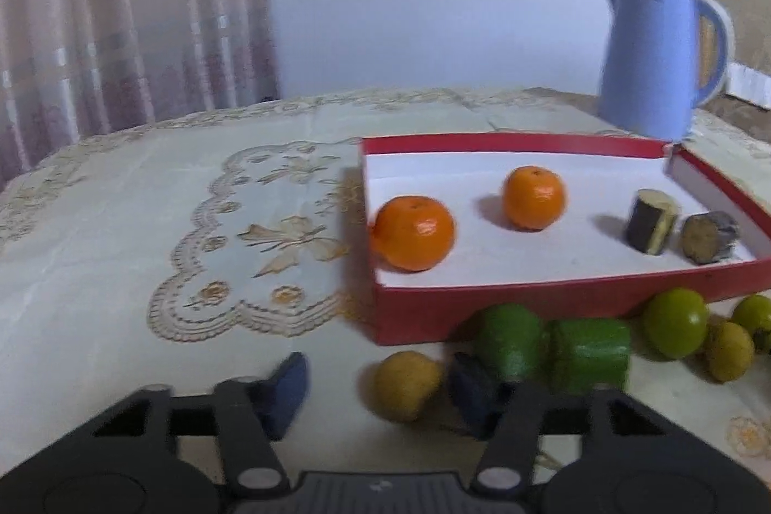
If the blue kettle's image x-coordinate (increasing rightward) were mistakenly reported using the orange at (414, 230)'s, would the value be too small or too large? Too small.
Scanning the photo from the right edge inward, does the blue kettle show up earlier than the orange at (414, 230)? Yes.
